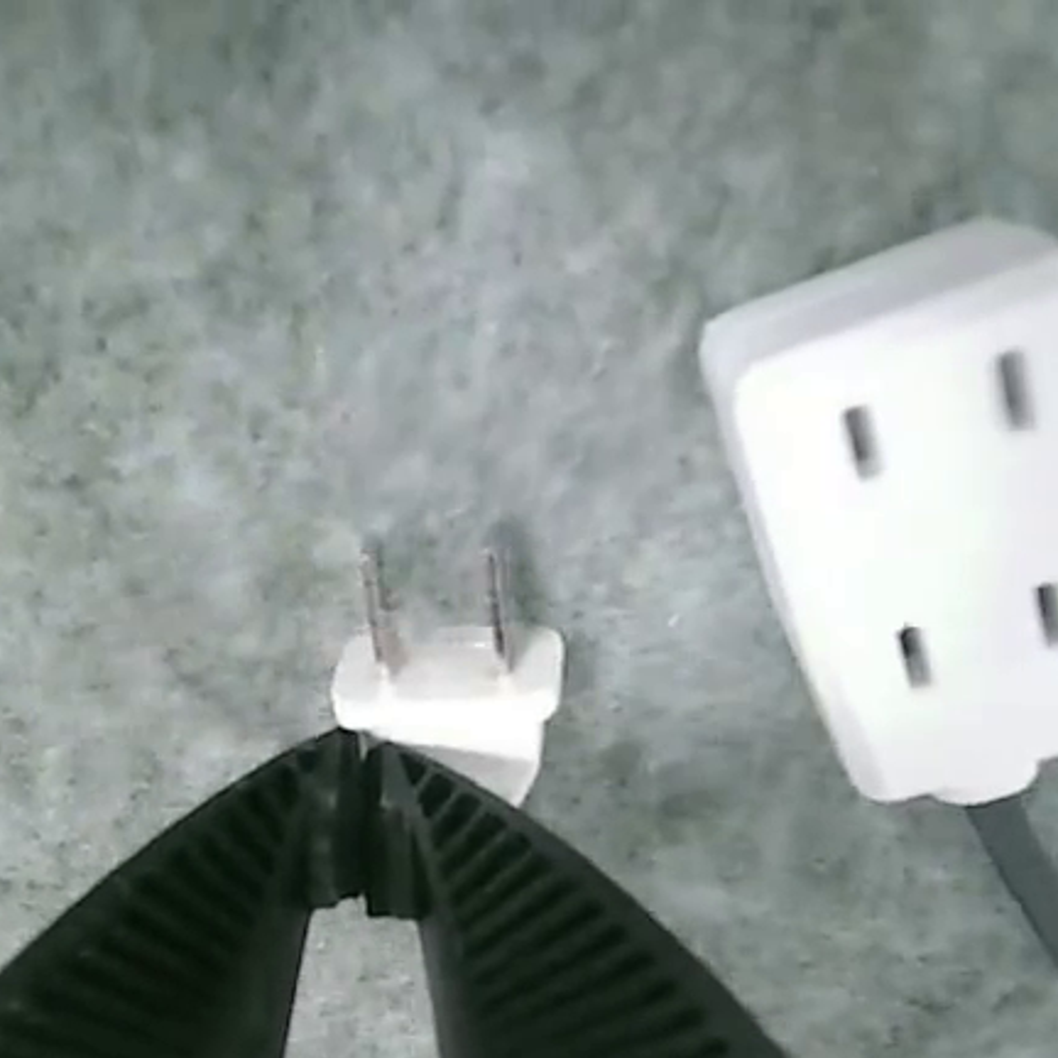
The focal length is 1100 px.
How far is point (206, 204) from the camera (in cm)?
10.1
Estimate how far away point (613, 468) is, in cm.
11.2
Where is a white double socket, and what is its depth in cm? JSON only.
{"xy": [936, 503], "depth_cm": 9.5}
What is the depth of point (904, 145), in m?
0.097
